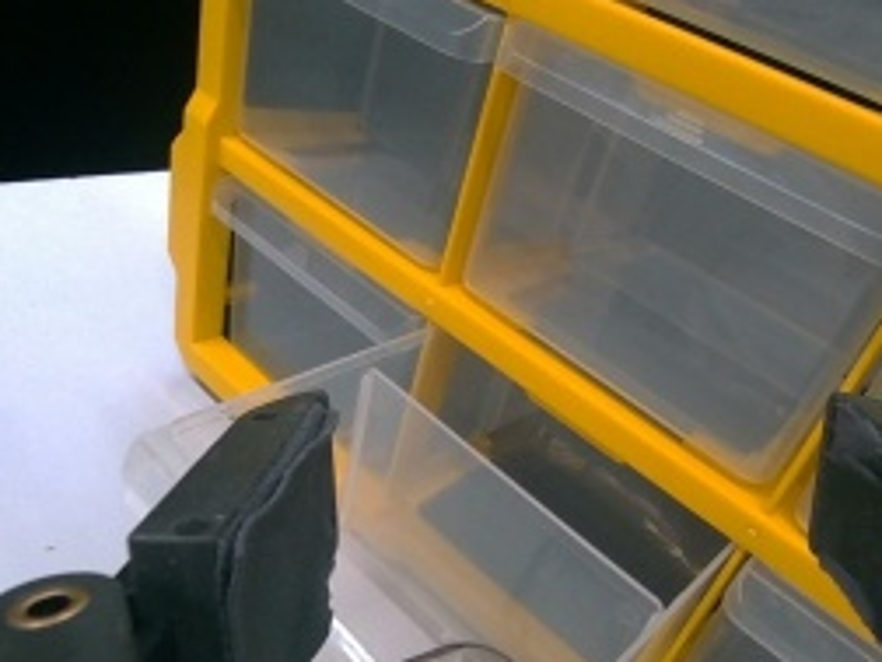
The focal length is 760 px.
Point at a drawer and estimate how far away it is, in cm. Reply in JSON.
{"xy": [687, 253], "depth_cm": 19.5}
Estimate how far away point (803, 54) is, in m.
0.167
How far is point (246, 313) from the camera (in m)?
0.330
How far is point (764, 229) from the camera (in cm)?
18.0
